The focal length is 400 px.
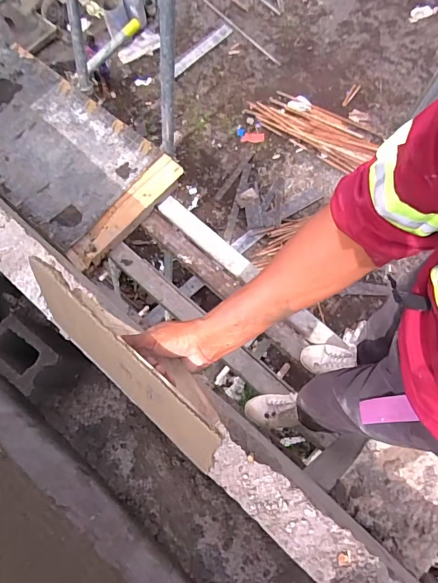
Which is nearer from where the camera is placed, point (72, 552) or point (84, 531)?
point (72, 552)

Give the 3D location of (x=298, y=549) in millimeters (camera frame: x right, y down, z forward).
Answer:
(125, 403, 621)

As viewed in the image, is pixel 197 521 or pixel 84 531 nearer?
pixel 84 531

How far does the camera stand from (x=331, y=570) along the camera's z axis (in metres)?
0.609

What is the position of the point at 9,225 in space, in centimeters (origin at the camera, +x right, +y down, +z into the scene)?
(-41.0, -12.9, 77.8)

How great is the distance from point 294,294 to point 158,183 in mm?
1159

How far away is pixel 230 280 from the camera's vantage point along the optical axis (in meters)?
1.476

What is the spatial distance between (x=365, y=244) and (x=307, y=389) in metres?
0.526

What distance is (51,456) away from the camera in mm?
808

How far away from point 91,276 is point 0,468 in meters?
0.887

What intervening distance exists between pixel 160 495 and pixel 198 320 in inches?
24.03

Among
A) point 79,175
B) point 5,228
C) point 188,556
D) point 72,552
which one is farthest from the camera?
point 79,175

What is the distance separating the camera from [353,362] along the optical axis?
1320mm

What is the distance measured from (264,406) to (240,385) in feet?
0.412

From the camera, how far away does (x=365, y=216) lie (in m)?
0.387

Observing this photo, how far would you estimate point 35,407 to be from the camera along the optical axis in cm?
94.2

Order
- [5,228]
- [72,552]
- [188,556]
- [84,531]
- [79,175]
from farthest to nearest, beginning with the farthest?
[79,175] > [188,556] > [5,228] > [84,531] > [72,552]

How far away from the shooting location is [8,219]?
0.784 metres

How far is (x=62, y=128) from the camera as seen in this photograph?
159.0 cm

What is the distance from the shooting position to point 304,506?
64.1 cm

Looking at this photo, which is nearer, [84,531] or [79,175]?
[84,531]

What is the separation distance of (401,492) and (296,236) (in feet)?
2.527

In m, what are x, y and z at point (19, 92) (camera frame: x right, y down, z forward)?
(-0.824, -0.822, 1.644)
